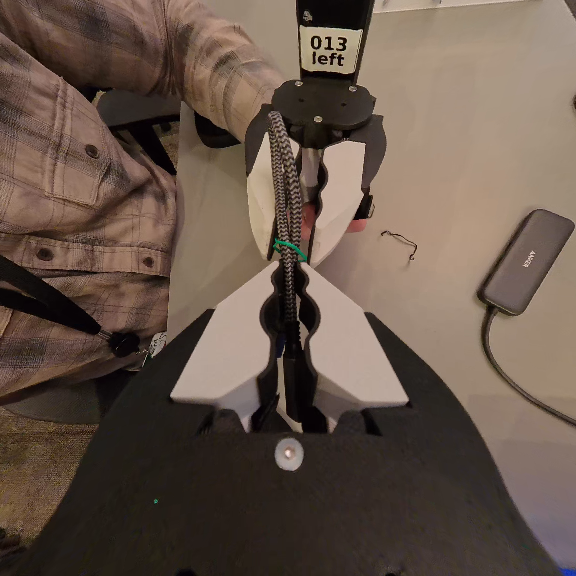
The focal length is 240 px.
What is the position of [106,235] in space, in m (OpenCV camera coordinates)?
(-0.210, -0.061, 0.280)

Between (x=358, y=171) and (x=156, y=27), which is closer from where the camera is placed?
(x=358, y=171)

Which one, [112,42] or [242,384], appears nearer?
[242,384]

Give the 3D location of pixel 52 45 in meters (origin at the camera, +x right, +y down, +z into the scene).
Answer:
(-0.238, -0.245, 0.244)

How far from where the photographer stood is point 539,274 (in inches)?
9.56

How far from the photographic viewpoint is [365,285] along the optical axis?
28.5 cm

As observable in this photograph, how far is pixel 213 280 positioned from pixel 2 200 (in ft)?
0.65

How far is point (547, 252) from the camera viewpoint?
24.6cm

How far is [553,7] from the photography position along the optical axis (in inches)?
12.94

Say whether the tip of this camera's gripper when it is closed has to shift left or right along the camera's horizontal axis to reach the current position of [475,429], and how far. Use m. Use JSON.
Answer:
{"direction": "right", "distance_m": 0.045}

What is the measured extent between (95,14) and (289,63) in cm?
26.5

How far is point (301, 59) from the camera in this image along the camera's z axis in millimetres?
173

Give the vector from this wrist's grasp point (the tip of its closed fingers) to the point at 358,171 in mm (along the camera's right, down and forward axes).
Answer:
(44, -59, 0)

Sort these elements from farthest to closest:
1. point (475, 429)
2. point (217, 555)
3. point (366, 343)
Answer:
1. point (366, 343)
2. point (475, 429)
3. point (217, 555)

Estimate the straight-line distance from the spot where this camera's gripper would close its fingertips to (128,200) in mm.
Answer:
268

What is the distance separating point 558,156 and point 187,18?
45.9 centimetres

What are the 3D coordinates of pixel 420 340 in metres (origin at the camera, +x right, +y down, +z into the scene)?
(0.142, 0.056, 0.259)

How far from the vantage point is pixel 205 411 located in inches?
2.41

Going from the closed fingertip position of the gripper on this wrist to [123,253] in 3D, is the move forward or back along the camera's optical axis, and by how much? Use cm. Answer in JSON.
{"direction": "forward", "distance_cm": 13.4}

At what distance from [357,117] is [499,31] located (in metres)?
0.38

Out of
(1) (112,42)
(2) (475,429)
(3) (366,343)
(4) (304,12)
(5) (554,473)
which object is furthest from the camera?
(1) (112,42)

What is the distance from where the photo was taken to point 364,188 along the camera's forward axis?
0.484 ft

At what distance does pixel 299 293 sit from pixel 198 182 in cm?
33.0

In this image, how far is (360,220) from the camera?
0.684 ft

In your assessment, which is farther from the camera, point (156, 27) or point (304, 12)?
point (156, 27)

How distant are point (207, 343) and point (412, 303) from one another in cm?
25.2

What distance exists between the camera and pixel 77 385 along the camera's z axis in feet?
1.20
